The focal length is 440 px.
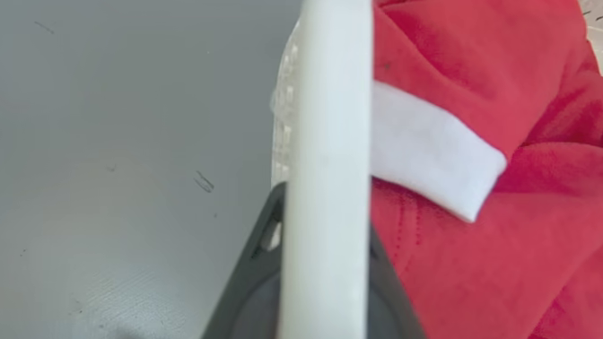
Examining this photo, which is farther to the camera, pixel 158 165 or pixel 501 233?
pixel 158 165

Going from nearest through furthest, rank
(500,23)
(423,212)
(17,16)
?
(423,212), (500,23), (17,16)

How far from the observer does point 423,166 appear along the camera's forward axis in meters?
0.112

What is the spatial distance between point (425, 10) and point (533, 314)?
0.307 feet

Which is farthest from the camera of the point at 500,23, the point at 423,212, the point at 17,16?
the point at 17,16

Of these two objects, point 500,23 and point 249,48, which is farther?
point 249,48

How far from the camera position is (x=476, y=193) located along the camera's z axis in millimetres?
112

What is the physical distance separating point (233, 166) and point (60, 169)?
79 millimetres

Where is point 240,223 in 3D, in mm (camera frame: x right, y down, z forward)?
(-31, 27, 222)

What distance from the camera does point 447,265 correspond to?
113 mm

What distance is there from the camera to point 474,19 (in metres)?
0.141

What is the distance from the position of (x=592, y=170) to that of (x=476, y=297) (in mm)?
60

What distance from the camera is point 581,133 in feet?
0.618

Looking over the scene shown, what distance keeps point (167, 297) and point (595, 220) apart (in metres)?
0.182

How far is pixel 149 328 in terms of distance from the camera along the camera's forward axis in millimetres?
215

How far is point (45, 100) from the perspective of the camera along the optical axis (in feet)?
0.631

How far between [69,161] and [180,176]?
0.050 metres

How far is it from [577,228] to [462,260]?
3.5cm

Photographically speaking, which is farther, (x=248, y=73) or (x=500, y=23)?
(x=248, y=73)

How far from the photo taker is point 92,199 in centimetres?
20.2

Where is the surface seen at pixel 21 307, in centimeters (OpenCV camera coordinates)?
(-12.9, 6.4, 19.9)

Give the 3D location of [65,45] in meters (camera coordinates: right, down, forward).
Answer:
(-0.105, -0.055, 0.192)

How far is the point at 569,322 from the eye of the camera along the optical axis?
5.01 inches
